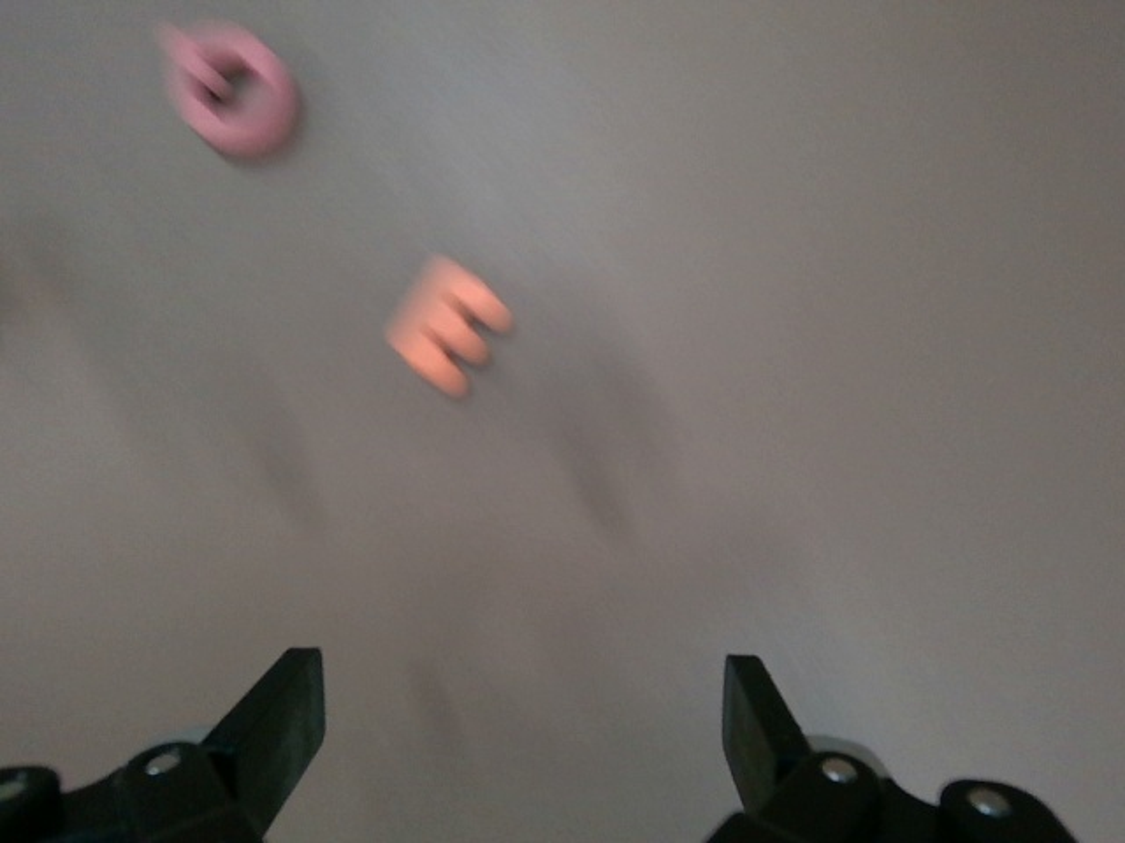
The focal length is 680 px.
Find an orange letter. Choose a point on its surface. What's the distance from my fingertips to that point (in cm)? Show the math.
Where the fingertips would meet: at (525, 686), depth ≈ 16.4 cm
Orange letter: at (447, 327), depth ≈ 20.8 cm
Forward = object depth - fingertip depth = 20.8 - 16.4 = 4.4 cm
Right of the fingertips ≈ -2.6 cm
Down from the fingertips ≈ -9.3 cm
Straight-line distance = √(forward² + right² + down²) = √(4.4² + (-2.6)² + (-9.3)²) = 10.6 cm
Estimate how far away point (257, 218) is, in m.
0.209
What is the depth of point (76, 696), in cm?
21.7
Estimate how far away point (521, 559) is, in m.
0.216
